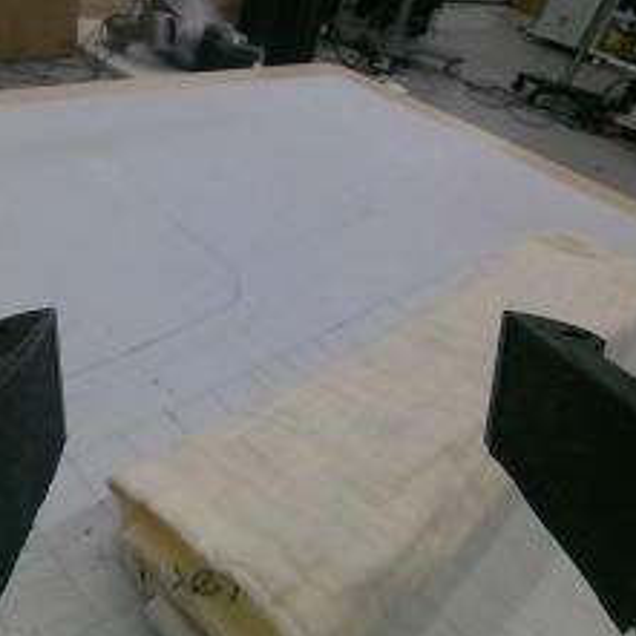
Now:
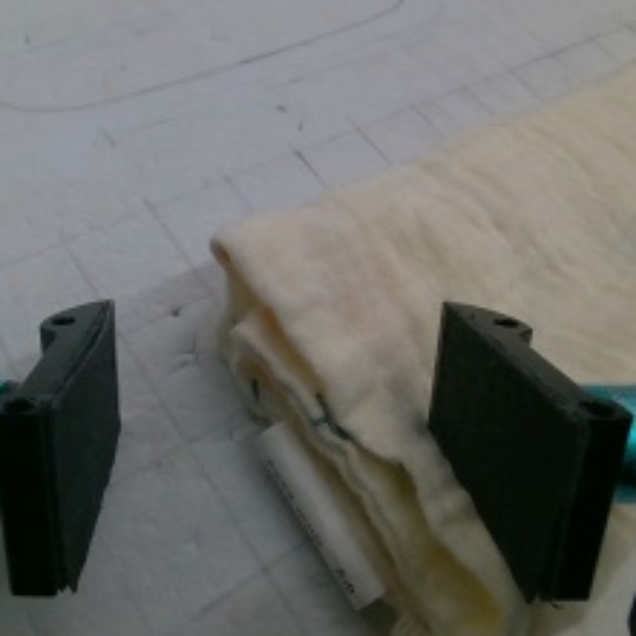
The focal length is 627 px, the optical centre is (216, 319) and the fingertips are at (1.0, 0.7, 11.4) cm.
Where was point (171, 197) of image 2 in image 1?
[82, 451]
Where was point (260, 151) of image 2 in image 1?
[142, 413]
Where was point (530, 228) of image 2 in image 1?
[320, 438]
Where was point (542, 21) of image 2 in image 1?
[333, 302]
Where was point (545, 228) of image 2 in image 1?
[329, 437]
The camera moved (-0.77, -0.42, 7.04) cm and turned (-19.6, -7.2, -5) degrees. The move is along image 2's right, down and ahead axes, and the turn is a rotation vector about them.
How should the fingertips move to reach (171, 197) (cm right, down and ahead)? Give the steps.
Match in image 1: (82, 451)
Lens distortion: small
Without the rotation = (82, 451) rotated by (19.6, 7.2, 5) degrees = (163, 225)
Shift in y = 225 - 197 = 28 px
Pixels from centre = 225 - 319 = -94 px
Depth = (focal length * move down - pixels from centre * move ahead) / shift = (627 * (-0.42) - (-94) * 7.04) / 28 = (-263.34 - (-661.76)) / 28 = 398.42 / 28 = 14.2 cm
Right of the camera = (x - centre x) * depth / focal length = (171 - 216) * 14.2 / 627 = -1.0 cm
Down from the camera = (y - centre y) * depth / focal length = (197 - 319) * 14.2 / 627 = -2.8 cm
From the fingertips = (right, down, depth) - fingertips = (-1.0, -2.8, 14.2) - (1.0, 0.7, 11.4) = (-2.0, -3.5, 2.8) cm
Between the fingers? no
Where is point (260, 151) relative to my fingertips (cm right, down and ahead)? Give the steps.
Match in image 1: (142, 413)
Lens distortion: small
Without the rotation = (142, 413) rotated by (19.6, 7.2, 5) degrees = (223, 193)
Shift in y = 193 - 151 = 42 px
Pixels from centre = 193 - 319 = -126 px
Depth = (focal length * move down - pixels from centre * move ahead) / shift = (627 * (-0.42) - (-126) * 7.04) / 42 = (-263.34 - (-887.04)) / 42 = 623.7 / 42 = 14.9 cm
Right of the camera = (x - centre x) * depth / focal length = (260 - 216) * 14.9 / 627 = 1.0 cm
Down from the camera = (y - centre y) * depth / focal length = (151 - 319) * 14.9 / 627 = -4.0 cm
From the fingertips = (right, down, depth) - fingertips = (1.0, -4.0, 14.9) - (1.0, 0.7, 11.4) = (0.0, -4.7, 3.5) cm
Between the fingers? no
